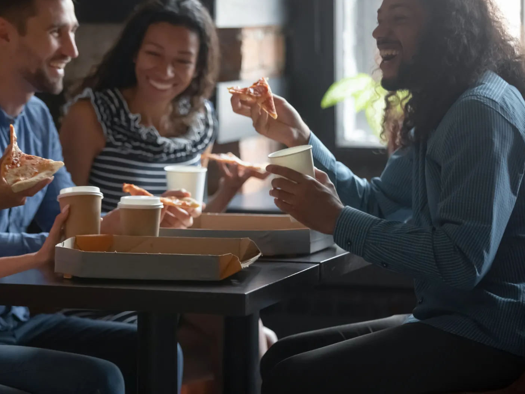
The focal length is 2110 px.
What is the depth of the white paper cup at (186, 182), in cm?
392.1
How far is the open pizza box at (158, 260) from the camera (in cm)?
332.1
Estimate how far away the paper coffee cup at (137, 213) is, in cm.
351.2
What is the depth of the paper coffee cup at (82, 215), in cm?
353.2
